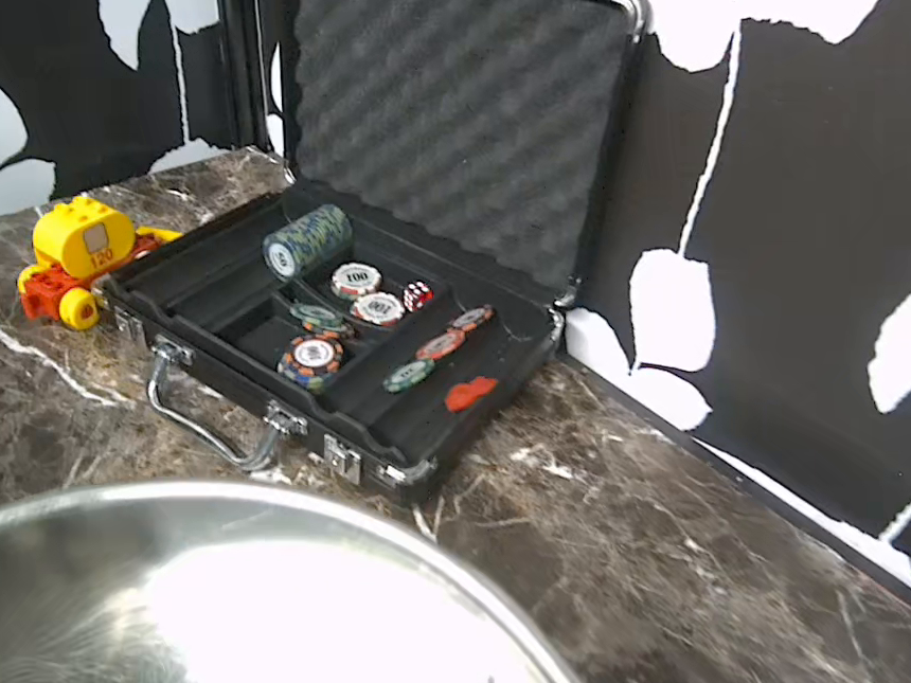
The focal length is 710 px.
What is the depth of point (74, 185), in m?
0.72
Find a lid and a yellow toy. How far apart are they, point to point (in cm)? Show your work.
Lid: pixel (451, 59), depth ≈ 51.8 cm
Yellow toy: pixel (85, 235), depth ≈ 52.2 cm
Offset in the image plane ≈ 29.4 cm
Depth offset = 52.2 − 51.8 = 0.4 cm
Straight-line distance = √(offset in the image plane² + depth offset²) = √(29.4² + 0.4²) = 29.4 cm
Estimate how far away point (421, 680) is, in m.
0.25
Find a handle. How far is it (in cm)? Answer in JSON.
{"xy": [170, 355], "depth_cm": 48.3}
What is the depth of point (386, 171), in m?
0.60
